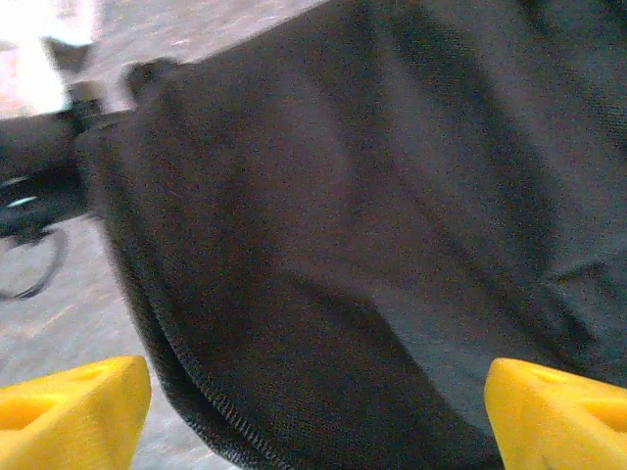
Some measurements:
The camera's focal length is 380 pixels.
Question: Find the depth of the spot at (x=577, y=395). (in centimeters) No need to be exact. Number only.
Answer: 7

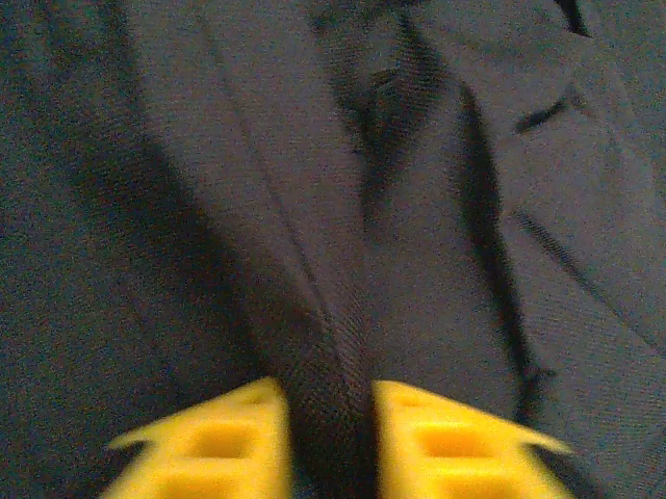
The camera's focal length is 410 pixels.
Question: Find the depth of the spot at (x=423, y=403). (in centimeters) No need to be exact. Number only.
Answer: 8

